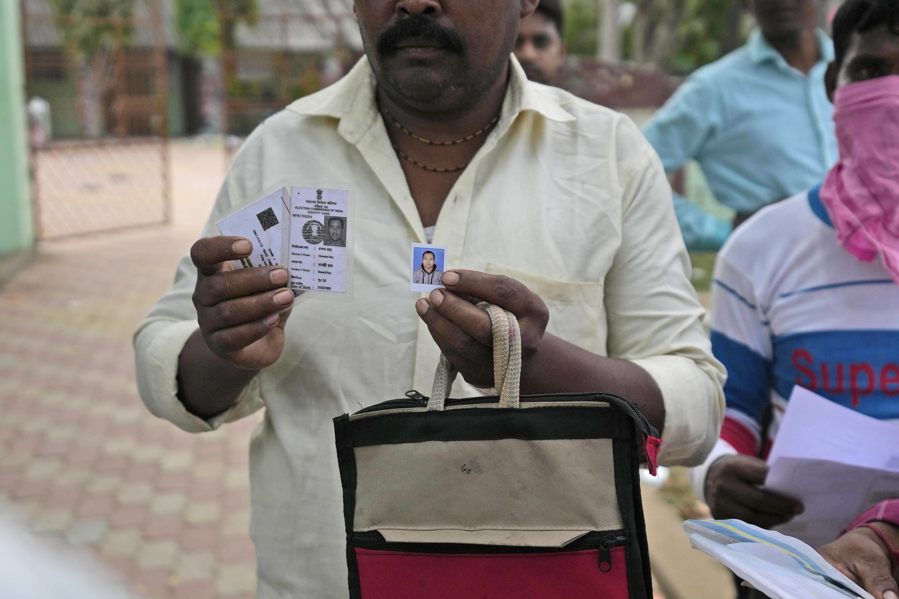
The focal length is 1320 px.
Q1. How long is the zipper on bag at column 501, row 549 from one end to the other, in meters? Round it.
A1. 0.20m.

Q2. What is the length of the voter id card at column 322, row 241 at its widest or tallest, whichever is longer, in meters? Round it.
A2. 0.09m.

Q3. Confirm or deny: the voter id card at column 322, row 241 is wider than 0.02m.
A3. Yes.

Q4. What's the physical length of the beige fabric panel at column 487, row 486, in meters? Round it.
A4. 0.19m.

Q5. Please report the distance between the lens and the zipper on bag at column 501, row 549. Give it in meters. Round it.
A5. 0.96m.

